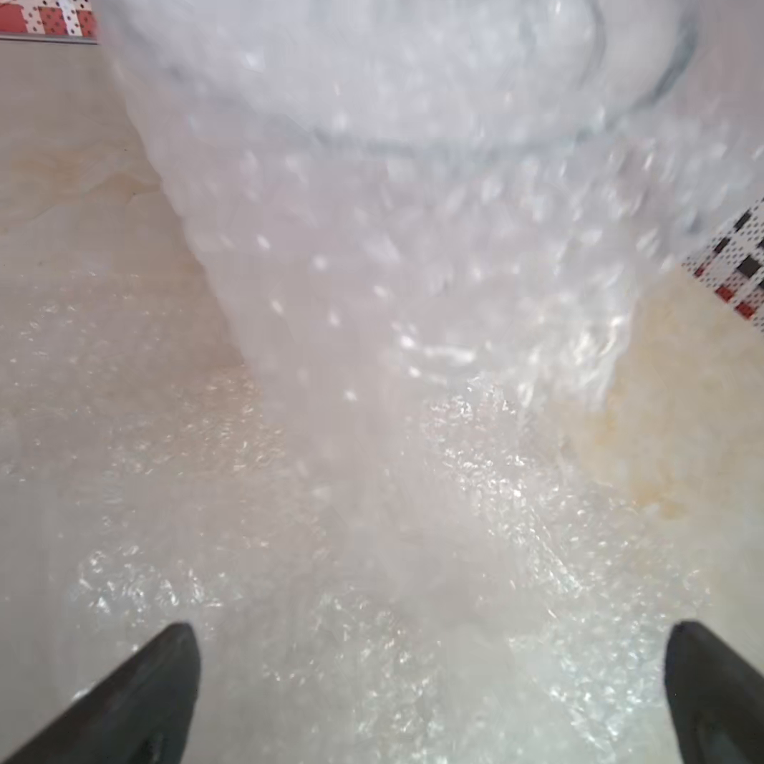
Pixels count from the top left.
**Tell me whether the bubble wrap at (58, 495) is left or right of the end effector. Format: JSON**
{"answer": "left"}

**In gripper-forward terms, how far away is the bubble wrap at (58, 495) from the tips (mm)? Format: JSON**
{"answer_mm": 105}

